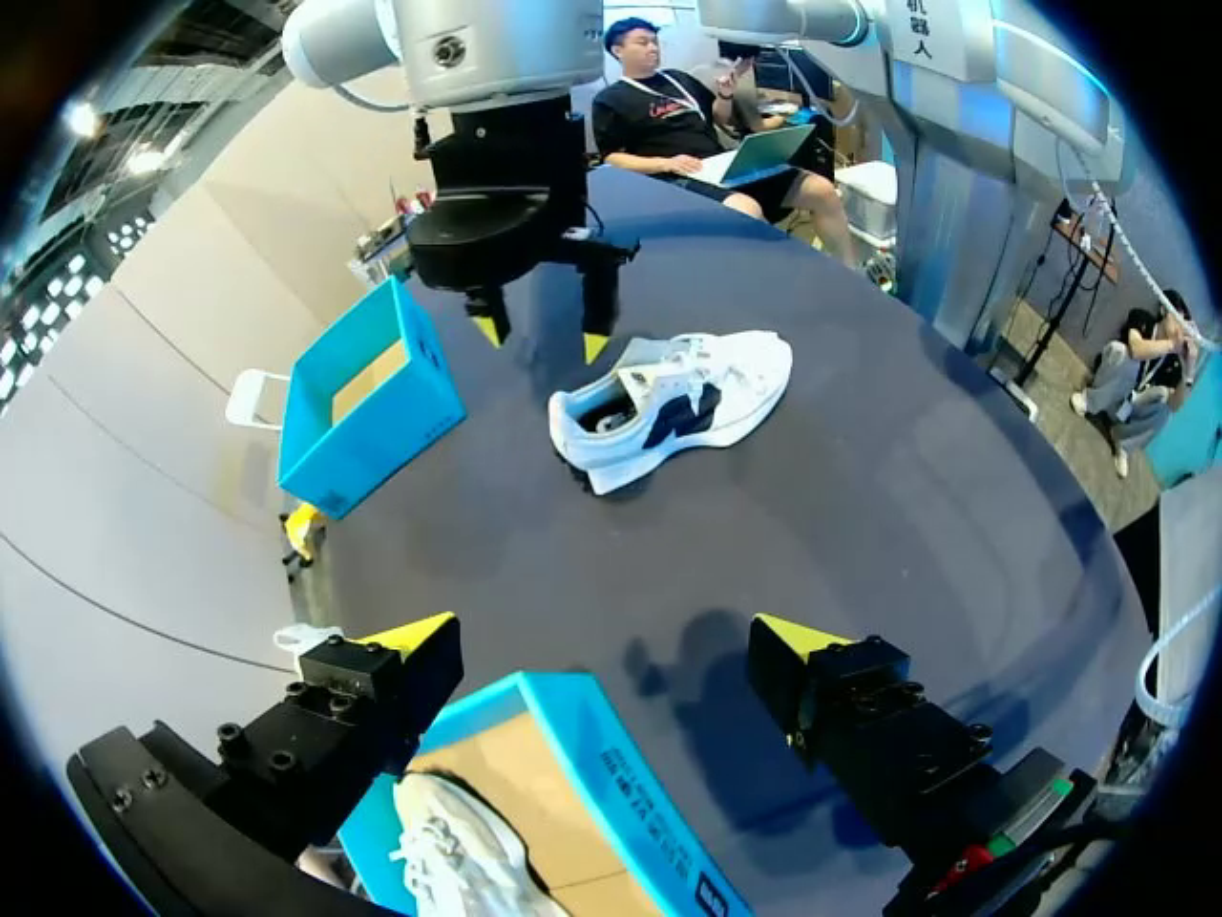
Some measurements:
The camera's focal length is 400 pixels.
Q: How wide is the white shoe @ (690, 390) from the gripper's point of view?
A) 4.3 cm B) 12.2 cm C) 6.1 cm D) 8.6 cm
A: B
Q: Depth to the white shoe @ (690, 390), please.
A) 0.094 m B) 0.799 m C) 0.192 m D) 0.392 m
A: D
